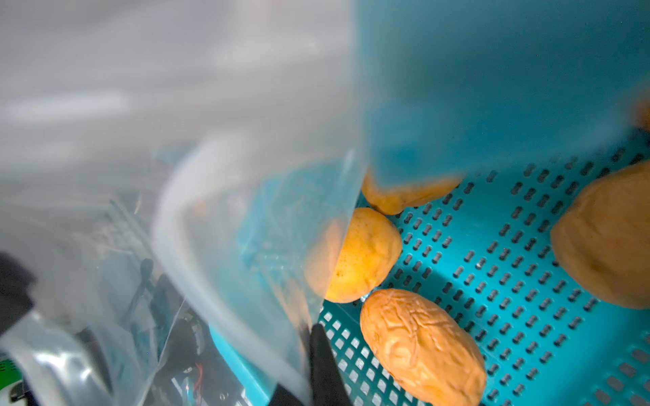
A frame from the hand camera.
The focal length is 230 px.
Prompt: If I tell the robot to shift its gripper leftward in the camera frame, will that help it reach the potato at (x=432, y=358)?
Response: no

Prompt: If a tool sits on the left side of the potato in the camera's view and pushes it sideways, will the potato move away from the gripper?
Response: yes

